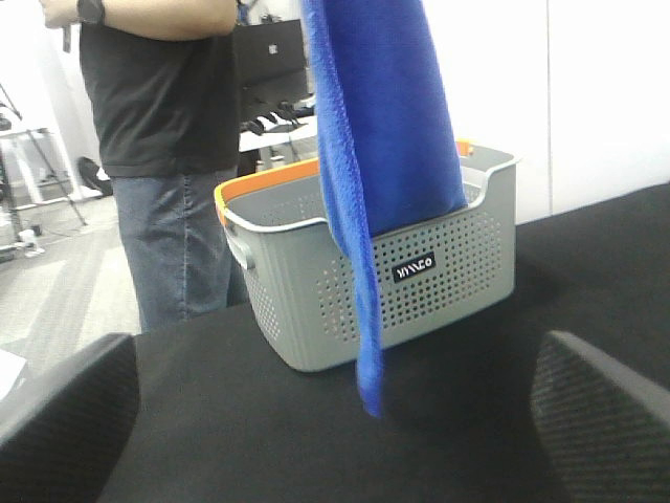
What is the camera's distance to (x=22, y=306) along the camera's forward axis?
8.990 feet

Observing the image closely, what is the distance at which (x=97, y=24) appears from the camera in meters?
0.92

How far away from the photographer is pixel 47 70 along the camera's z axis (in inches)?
160.20

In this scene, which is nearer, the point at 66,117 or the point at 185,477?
the point at 185,477

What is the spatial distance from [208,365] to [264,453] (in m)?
0.18

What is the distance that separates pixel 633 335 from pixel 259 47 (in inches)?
70.09

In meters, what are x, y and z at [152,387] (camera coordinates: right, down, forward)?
(-0.213, 0.179, 0.614)

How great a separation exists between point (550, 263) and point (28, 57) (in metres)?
4.36

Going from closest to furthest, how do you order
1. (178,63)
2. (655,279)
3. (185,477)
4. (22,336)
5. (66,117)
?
(185,477), (655,279), (178,63), (22,336), (66,117)

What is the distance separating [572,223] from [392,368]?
0.42 meters

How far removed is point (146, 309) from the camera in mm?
1101

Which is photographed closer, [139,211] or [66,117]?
[139,211]

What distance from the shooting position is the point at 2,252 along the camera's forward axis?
11.535 feet

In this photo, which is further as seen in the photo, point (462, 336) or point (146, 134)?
point (146, 134)

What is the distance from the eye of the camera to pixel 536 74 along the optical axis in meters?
0.91

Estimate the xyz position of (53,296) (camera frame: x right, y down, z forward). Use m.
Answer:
(-1.486, 0.331, 2.796)

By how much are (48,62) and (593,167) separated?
4.26 m

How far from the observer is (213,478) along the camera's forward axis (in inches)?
18.62

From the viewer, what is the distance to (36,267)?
10.443 feet

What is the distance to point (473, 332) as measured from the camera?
597 millimetres

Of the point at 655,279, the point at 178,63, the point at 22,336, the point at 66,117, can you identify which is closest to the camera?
the point at 655,279

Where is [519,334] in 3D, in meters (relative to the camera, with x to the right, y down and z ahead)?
(0.203, 0.111, 0.579)

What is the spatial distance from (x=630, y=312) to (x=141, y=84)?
0.86 metres
